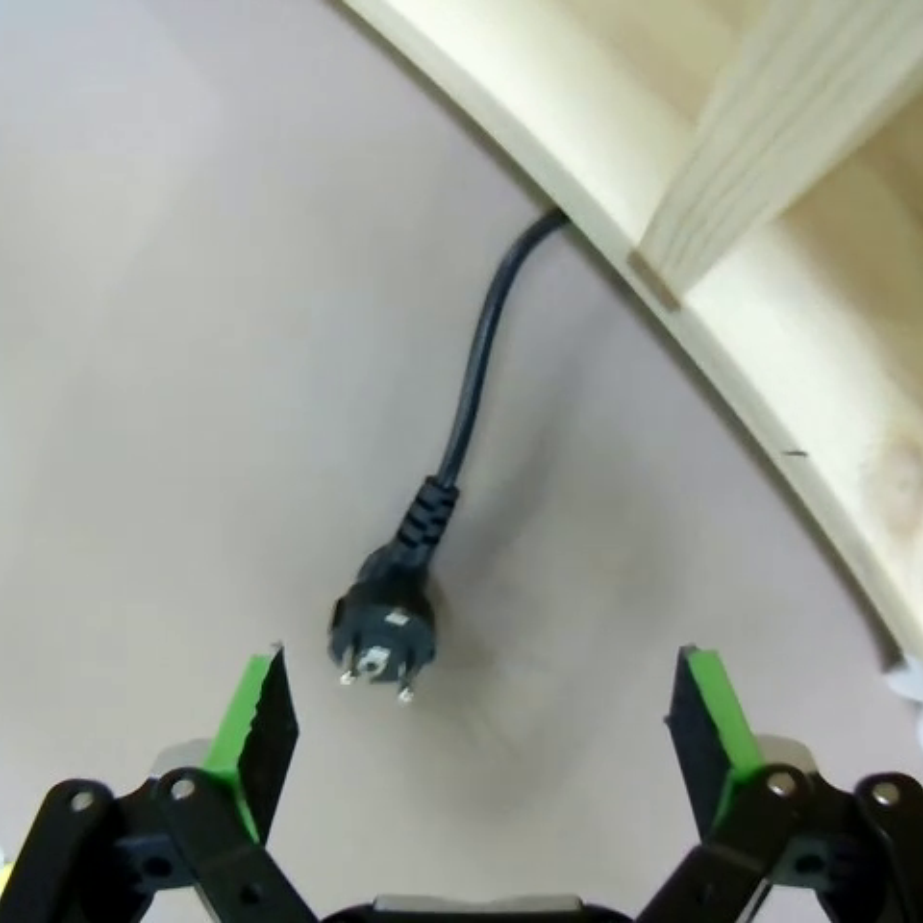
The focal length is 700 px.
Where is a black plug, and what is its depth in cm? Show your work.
Location: (381, 629)
Edges: (372, 681), (421, 485)
Size in pixels = sqrt((421 - 372)**2 + (681 - 485)**2) = 202 px
Physical size ~ 6.6 cm
Distance = focal length * physical size / size in pixels = 700 * 6.6 / 202 = 22.9 cm
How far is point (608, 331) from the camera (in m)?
0.239
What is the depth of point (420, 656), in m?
0.217
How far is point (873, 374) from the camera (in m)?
0.166
